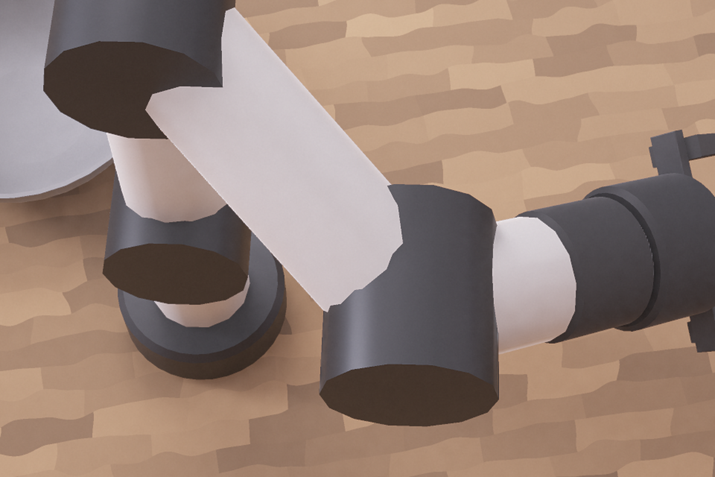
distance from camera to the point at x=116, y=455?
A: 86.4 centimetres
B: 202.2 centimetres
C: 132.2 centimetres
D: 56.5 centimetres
A
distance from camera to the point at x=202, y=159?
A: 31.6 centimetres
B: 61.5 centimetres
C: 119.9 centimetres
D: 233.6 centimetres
B
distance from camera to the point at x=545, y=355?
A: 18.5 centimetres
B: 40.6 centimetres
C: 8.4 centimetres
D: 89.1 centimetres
D
